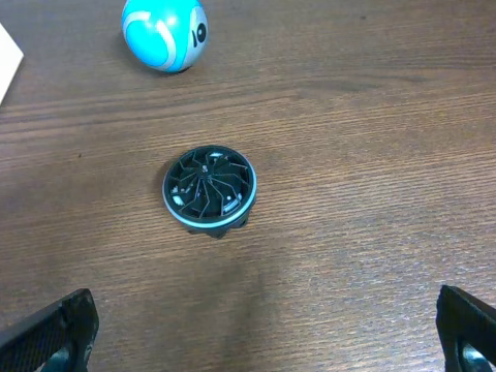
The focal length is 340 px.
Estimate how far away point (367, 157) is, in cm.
22.1
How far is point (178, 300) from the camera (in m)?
0.178
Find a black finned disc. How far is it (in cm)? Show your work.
Position in the image: (209, 190)
Edge pixels: (163, 183), (255, 192)
Span in pixels = sqrt((255 - 163)^2 + (192 - 183)^2) = 92 px
Actual span: about 5.3 cm
Distance = focal length * actual span / span in pixels = 340 * 5.3 / 92 = 19.6 cm
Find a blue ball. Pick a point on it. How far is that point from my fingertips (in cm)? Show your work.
Where the fingertips would meet: pixel (256, 307), depth: about 9.5 cm
Blue ball: pixel (164, 24), depth: about 21.9 cm
Forward = object depth - fingertip depth = 21.9 - 9.5 = 12.4 cm
Right of the fingertips: about -6.1 cm
Down from the fingertips: about -14.0 cm
Total distance = sqrt(forward^2 + right^2 + down^2) = sqrt(12.4^2 + (-6.1)^2 + (-14.0)^2) = 19.7 cm
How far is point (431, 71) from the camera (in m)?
0.260
